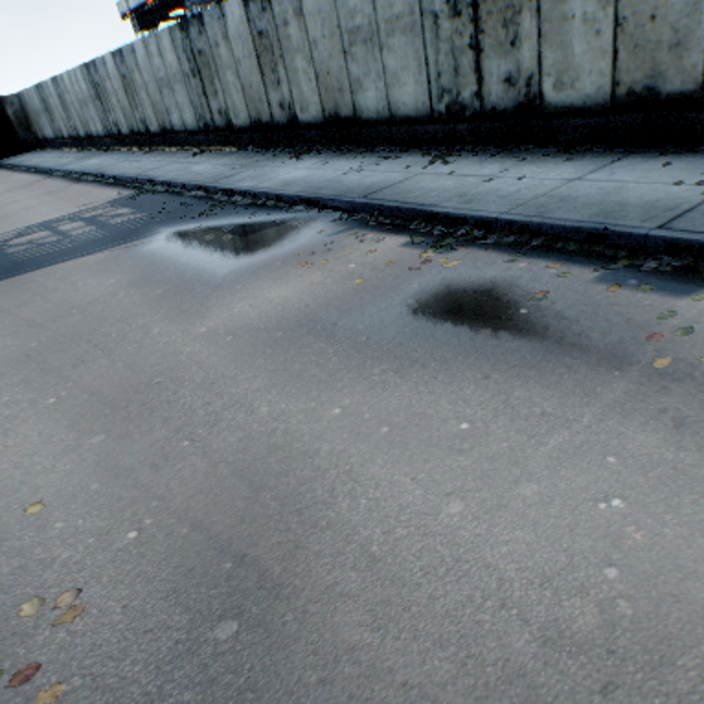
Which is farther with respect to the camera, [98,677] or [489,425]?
[489,425]

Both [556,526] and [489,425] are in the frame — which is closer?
[556,526]

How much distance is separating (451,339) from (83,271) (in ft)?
24.1

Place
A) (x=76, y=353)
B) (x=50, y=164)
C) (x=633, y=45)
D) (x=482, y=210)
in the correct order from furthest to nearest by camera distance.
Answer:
(x=50, y=164) → (x=633, y=45) → (x=482, y=210) → (x=76, y=353)

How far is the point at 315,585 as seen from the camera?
2986 millimetres

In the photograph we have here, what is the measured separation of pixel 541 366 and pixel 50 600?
12.0 feet

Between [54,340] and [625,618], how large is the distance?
693 cm

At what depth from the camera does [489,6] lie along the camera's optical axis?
32.2 feet

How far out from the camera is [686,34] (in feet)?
25.5

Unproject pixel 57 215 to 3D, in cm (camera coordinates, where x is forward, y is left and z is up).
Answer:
(1582, 772, 347)

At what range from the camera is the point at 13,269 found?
37.0 ft

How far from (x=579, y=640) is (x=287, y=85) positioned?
1496 centimetres

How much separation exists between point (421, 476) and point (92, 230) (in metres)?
11.7

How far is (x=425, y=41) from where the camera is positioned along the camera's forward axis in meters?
11.1

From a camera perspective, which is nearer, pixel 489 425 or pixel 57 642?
pixel 57 642

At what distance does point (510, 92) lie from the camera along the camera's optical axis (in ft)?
33.2

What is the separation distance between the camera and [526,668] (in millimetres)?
2363

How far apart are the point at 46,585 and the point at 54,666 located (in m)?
0.66

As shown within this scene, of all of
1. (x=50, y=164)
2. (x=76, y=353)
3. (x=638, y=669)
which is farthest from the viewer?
(x=50, y=164)

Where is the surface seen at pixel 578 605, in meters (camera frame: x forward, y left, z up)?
(2.59, -1.03, -1.17)

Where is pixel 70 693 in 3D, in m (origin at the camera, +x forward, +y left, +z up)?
(2.66, 1.37, -1.67)

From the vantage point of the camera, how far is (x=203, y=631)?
112 inches

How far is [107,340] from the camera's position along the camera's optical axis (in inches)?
270
